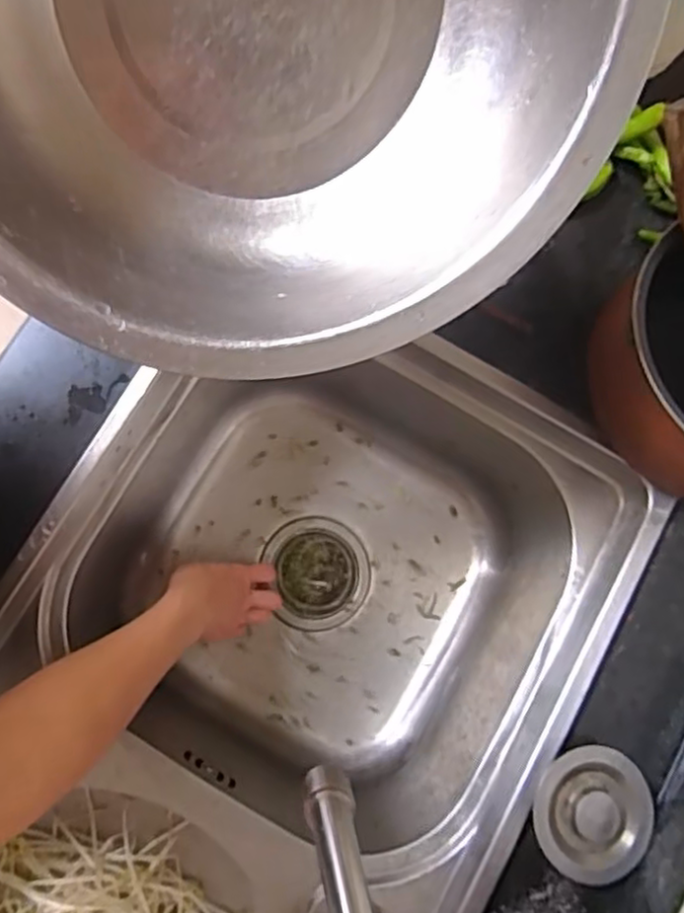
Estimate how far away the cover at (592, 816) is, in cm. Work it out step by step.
Edge pixels: (592, 744), (592, 887)
Physical size ≈ 9.7 cm
Apparent size = 887 - 744 = 143 px
Focal length ≈ 690 px
Distance from the camera = focal length · physical size / apparent size = 690 · 9.7 / 143 = 46.8 cm
